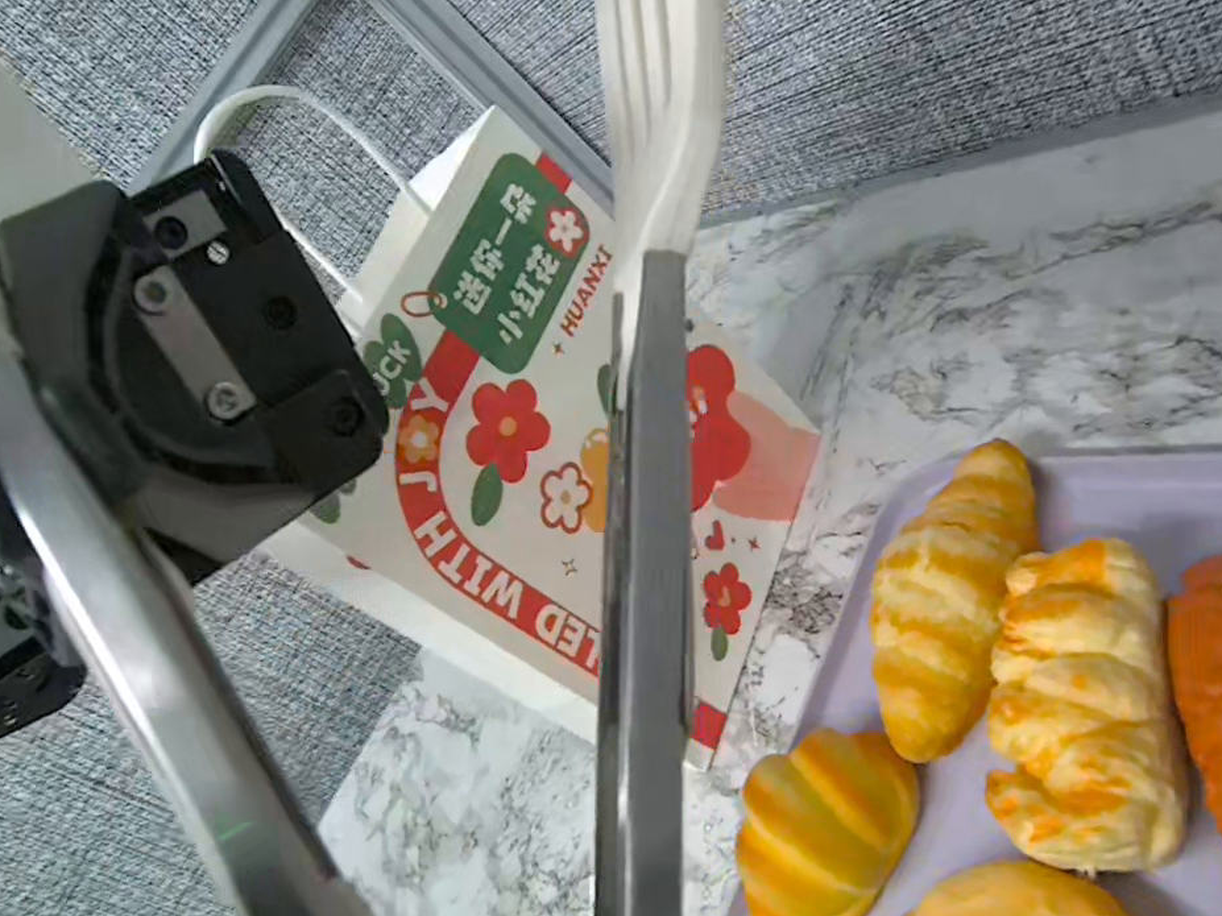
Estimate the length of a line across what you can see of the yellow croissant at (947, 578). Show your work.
Physical span ≈ 13.6 cm
Edge pixels: (895, 749), (990, 442)
Span in the image = √((990 − 895)² + (749 − 442)²) = 321 px
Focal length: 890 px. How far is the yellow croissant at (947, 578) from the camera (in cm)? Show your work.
Distance from the camera = focal length × physical span ÷ span in the image = 890 × 13.6 ÷ 321 = 37.7 cm
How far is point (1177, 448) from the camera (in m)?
0.375
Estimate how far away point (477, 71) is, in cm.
85.6
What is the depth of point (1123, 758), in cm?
28.5
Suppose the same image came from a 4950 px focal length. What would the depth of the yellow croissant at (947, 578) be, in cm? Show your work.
Distance from the camera = focal length × physical span ÷ span in the image = 4950 × 13.6 ÷ 321 = 209.7 cm
